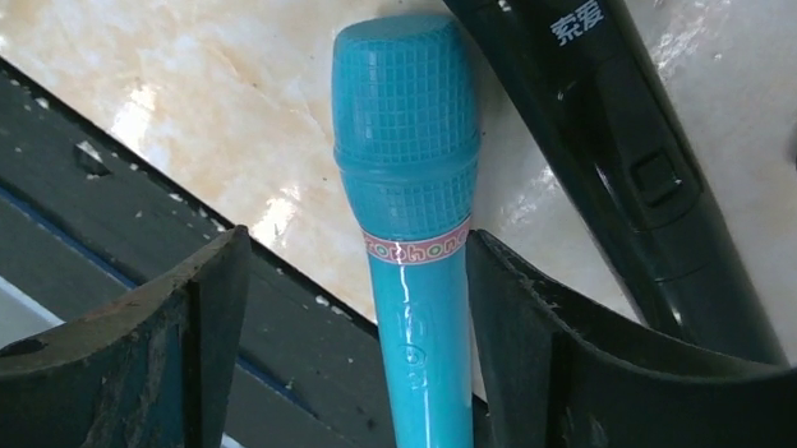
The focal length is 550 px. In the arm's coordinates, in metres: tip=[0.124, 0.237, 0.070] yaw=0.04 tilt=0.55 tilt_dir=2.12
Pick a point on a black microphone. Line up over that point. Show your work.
Black microphone: pixel (584, 107)
Going straight down, the gripper lands at: (374, 210)
Error right in the picture ~ 0.054 m
Error up in the picture ~ 0.037 m
Picture right, in the arm's axes = (cos(yaw), sin(yaw)) = (cos(0.04), sin(0.04)) = (0.999, 0.040)
Picture up, in the arm's axes = (-sin(yaw), cos(yaw)) = (-0.040, 0.999)
Move = error right * picture right + error up * picture up = 0.054 * (0.999, 0.040) + 0.037 * (-0.040, 0.999) = (0.052, 0.039) m
Goal = tip + move = (0.124, 0.237) + (0.052, 0.039) = (0.176, 0.276) m
Length of the move = sqrt(0.052**2 + 0.039**2) = 0.065 m
Already lined up (within 0.02 m)? 0.065 >= 0.02, so no
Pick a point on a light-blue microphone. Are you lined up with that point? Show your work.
Light-blue microphone: pixel (405, 133)
Going straight down, the gripper lands at: (374, 210)
Error right in the picture ~ 0.009 m
Error up in the picture ~ 0.026 m
Picture right, in the arm's axes = (cos(yaw), sin(yaw)) = (cos(0.04), sin(0.04)) = (0.999, 0.040)
Picture up, in the arm's axes = (-sin(yaw), cos(yaw)) = (-0.040, 0.999)
Move = error right * picture right + error up * picture up = 0.009 * (0.999, 0.040) + 0.026 * (-0.040, 0.999) = (0.008, 0.026) m
Goal = tip + move = (0.124, 0.237) + (0.008, 0.026) = (0.132, 0.263) m
Length of the move = sqrt(0.008**2 + 0.026**2) = 0.027 m
Lined up (within 0.02 m)? 0.027 >= 0.02, so no
